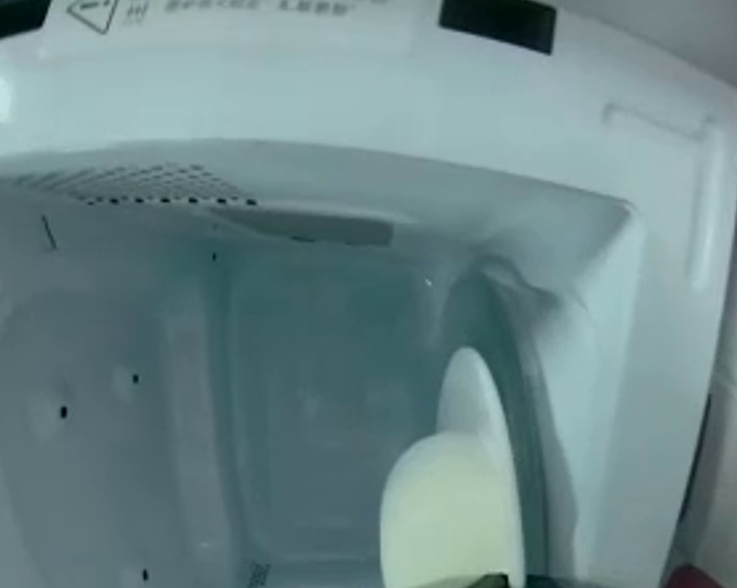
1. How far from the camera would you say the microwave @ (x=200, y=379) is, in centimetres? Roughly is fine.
Estimated at 30 centimetres.
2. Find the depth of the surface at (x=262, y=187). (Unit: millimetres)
Close to 121 millimetres.
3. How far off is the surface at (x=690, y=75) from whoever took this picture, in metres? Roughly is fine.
Somewhere near 0.07 metres.
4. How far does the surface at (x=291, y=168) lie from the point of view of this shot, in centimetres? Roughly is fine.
Somewhere near 10 centimetres.
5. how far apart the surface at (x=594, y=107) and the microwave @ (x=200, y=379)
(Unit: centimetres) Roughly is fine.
Roughly 30 centimetres.
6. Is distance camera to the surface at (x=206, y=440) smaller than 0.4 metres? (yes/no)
yes
